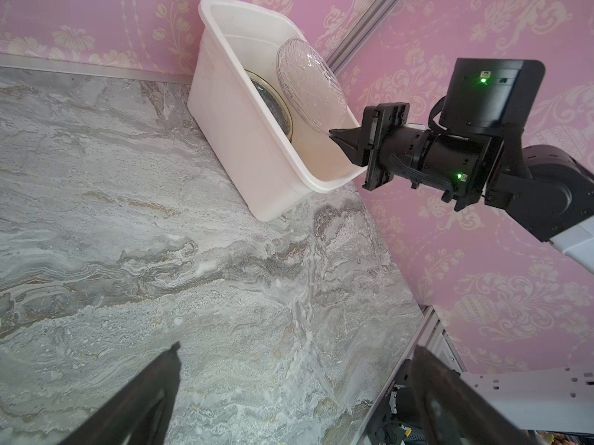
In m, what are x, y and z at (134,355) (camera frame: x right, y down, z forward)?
(-0.199, 0.152, 0.305)

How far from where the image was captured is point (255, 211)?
1.558 feet

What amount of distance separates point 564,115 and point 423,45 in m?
0.320

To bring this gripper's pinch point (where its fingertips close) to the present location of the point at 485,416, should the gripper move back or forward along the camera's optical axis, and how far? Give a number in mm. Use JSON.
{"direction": "back", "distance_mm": 32}

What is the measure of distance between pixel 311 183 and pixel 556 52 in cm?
54.5

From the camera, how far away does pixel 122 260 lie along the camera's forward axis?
33.4cm

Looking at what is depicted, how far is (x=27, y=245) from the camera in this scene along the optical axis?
0.284 metres

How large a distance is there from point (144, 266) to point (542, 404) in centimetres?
53.8

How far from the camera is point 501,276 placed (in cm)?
61.9

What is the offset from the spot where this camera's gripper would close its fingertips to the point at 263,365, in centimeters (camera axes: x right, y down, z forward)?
(-5.1, 16.1, 30.1)

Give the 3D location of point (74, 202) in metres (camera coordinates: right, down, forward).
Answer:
(-0.293, -0.025, 0.326)

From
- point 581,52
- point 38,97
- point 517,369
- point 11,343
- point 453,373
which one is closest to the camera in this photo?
point 453,373

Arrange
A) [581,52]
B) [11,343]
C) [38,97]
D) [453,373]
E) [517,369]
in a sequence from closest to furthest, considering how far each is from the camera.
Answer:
[453,373] < [11,343] < [38,97] < [581,52] < [517,369]

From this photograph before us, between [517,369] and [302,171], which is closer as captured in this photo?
[302,171]

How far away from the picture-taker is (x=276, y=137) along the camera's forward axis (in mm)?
343

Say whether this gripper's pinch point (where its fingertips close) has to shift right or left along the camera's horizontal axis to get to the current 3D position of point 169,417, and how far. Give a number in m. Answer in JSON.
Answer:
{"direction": "left", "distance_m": 0.043}

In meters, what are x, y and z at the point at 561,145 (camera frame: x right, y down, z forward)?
(0.524, -0.142, 0.496)

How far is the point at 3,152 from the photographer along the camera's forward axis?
0.302m

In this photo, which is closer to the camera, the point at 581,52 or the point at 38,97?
the point at 38,97

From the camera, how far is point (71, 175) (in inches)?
13.15

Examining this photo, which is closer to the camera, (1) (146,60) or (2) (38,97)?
(2) (38,97)

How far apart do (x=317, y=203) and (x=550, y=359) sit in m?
0.646

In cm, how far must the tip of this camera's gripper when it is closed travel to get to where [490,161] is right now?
27.0

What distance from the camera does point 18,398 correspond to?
242 mm

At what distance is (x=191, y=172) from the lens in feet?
1.455

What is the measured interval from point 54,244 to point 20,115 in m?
0.175

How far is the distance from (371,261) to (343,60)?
543 mm
